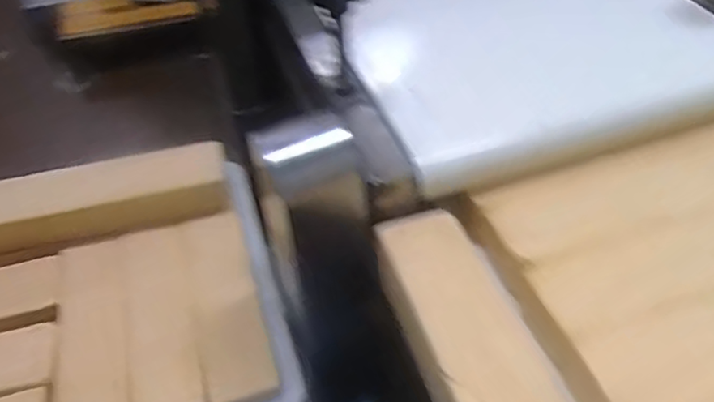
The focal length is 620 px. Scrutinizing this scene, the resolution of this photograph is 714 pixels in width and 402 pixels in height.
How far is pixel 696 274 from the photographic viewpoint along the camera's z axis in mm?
546

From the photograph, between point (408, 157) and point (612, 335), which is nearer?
point (612, 335)

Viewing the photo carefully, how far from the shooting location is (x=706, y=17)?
3.376 ft

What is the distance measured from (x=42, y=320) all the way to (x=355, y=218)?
0.402 metres

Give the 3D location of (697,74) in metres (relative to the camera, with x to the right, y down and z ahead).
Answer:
(0.578, -0.218, 1.071)

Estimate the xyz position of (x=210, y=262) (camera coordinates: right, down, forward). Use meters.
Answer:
(-0.186, 0.076, 0.778)

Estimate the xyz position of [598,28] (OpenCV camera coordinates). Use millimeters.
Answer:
(409, -294, 1052)

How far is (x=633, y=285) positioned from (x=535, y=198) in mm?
112

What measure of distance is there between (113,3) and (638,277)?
2.172 meters

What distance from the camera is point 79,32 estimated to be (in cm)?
219.8

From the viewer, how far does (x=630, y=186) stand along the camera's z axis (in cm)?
60.0

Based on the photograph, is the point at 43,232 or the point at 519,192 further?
the point at 43,232

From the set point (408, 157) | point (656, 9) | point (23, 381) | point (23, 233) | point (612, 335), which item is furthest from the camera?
point (656, 9)

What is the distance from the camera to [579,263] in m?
0.556

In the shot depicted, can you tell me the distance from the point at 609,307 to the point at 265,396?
34.0cm

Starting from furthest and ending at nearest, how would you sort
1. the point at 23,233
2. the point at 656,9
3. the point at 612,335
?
1. the point at 656,9
2. the point at 23,233
3. the point at 612,335

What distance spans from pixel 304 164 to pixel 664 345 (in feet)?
1.055

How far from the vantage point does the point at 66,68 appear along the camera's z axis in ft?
7.329

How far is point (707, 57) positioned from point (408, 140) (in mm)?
513

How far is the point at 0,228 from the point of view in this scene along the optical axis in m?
0.738

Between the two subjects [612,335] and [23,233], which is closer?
[612,335]

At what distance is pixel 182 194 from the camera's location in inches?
30.24

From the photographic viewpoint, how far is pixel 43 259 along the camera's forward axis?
0.758m
